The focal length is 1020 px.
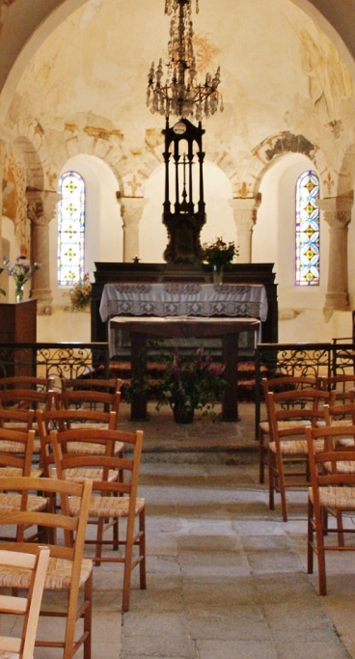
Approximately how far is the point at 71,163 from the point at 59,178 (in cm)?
102

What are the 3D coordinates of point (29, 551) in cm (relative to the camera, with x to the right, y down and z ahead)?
(-49, 72, 338)

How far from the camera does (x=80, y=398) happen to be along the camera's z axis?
6381mm

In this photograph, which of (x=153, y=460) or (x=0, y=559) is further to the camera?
(x=153, y=460)

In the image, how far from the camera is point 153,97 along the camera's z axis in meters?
16.8

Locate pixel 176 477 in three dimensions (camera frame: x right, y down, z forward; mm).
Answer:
(-15, 1176, 8267)

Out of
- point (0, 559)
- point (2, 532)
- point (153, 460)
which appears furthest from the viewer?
point (153, 460)

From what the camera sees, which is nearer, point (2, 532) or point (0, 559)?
point (0, 559)

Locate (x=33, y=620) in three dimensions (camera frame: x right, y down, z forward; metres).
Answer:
(-0.39, 0.79, 2.82)

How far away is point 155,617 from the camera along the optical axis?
4.95m

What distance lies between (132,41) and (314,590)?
17.7 metres

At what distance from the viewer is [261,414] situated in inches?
433

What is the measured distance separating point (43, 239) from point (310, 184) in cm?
593

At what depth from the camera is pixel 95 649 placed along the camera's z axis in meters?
4.49

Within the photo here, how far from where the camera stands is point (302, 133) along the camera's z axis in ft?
68.9

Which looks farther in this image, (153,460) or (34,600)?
(153,460)

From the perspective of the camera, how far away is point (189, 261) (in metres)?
16.1

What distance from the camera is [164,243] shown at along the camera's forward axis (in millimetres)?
22647

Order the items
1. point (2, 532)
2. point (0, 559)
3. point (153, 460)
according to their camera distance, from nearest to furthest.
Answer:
point (0, 559)
point (2, 532)
point (153, 460)

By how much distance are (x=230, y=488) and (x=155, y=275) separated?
26.0 feet

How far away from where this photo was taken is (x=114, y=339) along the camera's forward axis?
42.4ft

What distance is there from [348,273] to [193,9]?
6.40 metres

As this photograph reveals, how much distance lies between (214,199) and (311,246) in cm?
238
